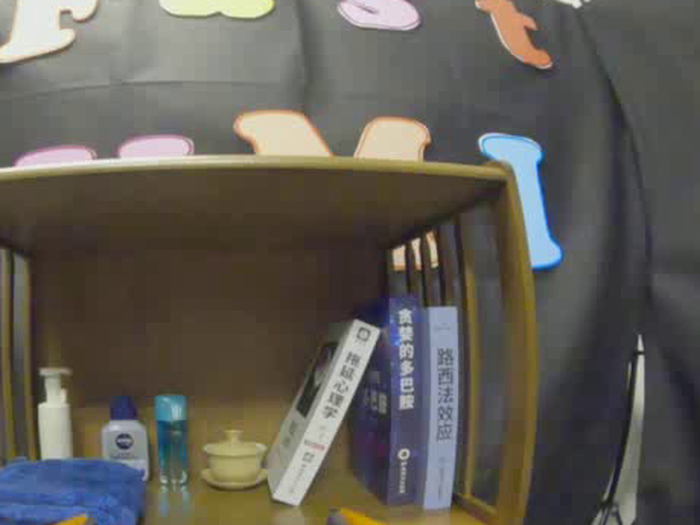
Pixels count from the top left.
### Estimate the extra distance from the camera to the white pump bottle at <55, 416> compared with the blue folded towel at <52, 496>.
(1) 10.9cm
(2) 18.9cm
2

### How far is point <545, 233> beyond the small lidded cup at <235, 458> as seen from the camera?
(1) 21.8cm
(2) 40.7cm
2

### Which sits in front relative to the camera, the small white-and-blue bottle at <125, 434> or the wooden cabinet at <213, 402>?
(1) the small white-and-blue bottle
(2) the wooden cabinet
1

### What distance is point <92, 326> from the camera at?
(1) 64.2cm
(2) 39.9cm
1

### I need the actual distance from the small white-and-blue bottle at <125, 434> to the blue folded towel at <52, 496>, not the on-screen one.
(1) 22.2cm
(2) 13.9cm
1

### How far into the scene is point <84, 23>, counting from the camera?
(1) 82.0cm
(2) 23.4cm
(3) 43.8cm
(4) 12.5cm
1

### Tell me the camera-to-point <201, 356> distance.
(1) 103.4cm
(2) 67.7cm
2

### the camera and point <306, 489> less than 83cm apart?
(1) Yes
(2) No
1

